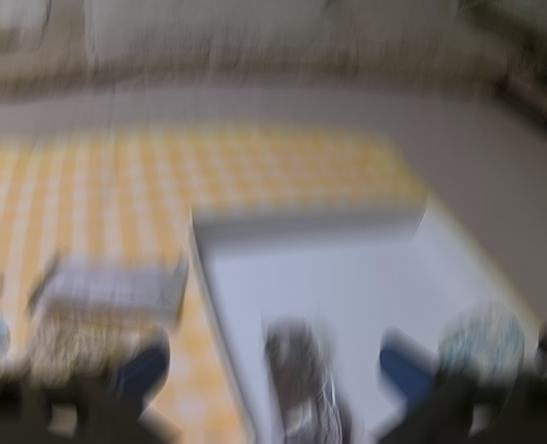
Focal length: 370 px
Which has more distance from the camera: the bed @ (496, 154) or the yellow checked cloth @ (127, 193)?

The bed

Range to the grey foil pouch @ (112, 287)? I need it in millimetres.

303 mm

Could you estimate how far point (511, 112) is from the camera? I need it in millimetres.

1145 mm

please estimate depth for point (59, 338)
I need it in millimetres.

243 mm

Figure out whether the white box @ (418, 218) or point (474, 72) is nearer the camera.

The white box @ (418, 218)

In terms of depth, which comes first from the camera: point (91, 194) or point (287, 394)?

Point (287, 394)

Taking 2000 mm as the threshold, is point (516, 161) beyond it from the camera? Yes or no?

No

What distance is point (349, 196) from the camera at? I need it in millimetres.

524 mm

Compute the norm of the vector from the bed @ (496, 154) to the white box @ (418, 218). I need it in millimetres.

505 mm

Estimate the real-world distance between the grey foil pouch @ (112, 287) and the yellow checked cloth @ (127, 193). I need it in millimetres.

170 mm

